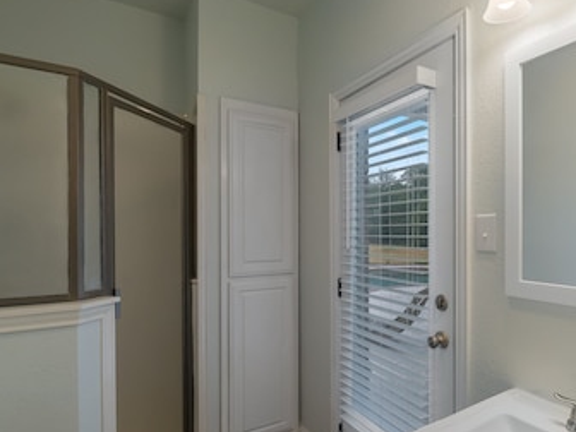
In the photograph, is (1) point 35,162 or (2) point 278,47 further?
(2) point 278,47

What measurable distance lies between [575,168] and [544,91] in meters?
0.24

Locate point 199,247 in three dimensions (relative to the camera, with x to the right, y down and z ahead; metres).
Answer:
(-0.43, 0.18, 2.23)

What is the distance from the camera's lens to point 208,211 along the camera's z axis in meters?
2.25

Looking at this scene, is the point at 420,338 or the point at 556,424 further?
the point at 420,338

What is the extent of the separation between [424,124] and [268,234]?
122 cm

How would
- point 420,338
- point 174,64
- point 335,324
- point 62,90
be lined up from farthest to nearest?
1. point 174,64
2. point 335,324
3. point 62,90
4. point 420,338

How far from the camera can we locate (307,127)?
233cm

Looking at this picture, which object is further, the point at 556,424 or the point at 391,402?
the point at 391,402

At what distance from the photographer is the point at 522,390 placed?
98 centimetres

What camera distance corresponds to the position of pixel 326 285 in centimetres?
206

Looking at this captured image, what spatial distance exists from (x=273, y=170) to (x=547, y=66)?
1.63 meters

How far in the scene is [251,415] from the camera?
223 centimetres

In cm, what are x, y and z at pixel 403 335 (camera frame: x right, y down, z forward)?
(49, 49, 147)

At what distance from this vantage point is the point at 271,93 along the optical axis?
2.43 metres

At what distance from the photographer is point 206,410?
219 cm

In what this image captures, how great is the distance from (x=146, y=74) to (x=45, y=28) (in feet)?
1.67

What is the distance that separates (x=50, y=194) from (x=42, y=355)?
1.83 feet

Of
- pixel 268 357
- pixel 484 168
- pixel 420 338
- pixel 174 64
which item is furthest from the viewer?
pixel 174 64

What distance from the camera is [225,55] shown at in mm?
2333

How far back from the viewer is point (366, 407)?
1.69 metres

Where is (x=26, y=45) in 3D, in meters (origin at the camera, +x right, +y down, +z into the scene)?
(-1.35, -0.92, 2.51)

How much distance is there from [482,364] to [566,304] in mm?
374
